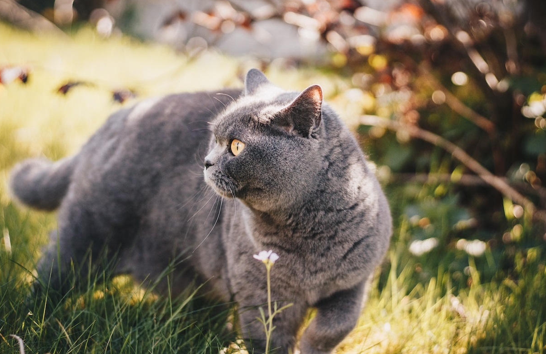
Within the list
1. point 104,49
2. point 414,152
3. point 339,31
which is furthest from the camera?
point 104,49

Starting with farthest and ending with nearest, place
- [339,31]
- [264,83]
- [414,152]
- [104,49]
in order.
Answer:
[104,49]
[414,152]
[339,31]
[264,83]

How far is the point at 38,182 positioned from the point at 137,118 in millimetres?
613

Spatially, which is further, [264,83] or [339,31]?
[339,31]

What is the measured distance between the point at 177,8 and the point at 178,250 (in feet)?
4.70

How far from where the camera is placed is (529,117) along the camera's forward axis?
285 cm

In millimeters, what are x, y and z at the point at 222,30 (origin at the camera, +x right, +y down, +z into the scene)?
(-292, -857, 2748)

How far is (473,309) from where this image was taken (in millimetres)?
2113

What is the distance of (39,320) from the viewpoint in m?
1.52

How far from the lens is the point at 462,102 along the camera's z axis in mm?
3270

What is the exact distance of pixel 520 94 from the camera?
9.37 ft

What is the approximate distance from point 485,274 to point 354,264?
3.90 feet

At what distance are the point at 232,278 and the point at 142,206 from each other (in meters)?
0.56

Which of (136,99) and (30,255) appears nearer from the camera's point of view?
(30,255)

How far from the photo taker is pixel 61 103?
402 cm

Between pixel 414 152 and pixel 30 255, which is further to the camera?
pixel 414 152

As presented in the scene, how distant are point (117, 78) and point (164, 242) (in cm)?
331

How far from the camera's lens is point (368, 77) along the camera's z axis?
10.7 ft

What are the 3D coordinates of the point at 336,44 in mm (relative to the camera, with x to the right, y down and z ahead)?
(408, -845, 2999)

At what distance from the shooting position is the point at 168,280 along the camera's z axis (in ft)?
5.69

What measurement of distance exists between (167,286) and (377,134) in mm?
2052

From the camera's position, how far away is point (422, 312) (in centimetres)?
203

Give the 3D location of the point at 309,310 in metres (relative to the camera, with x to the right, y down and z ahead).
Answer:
(0.14, 0.51, 1.79)
